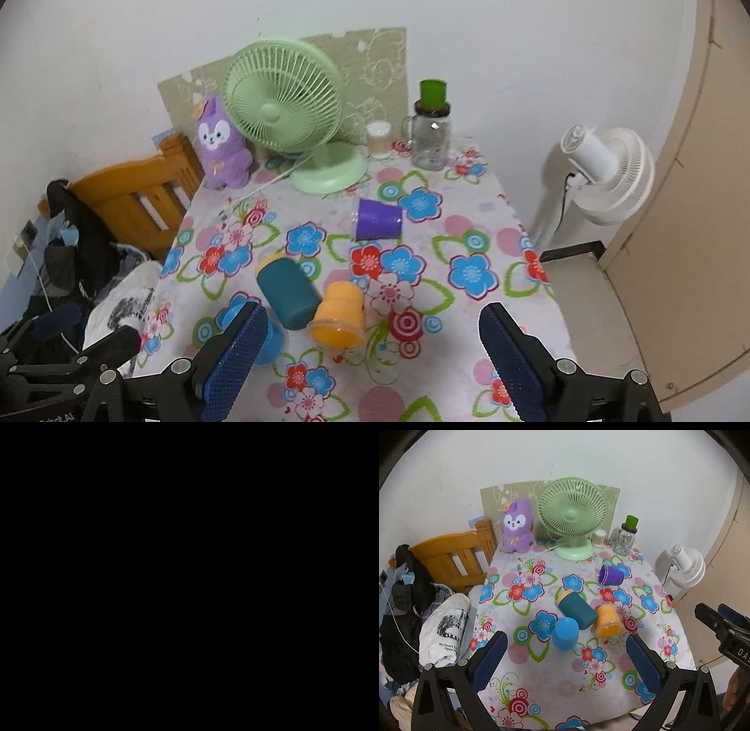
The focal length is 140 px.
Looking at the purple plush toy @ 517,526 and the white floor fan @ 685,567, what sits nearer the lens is the purple plush toy.
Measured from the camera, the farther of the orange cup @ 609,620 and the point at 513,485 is the point at 513,485.
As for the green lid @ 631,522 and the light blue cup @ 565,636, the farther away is the green lid.
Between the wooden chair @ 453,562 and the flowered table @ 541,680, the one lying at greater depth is the wooden chair.
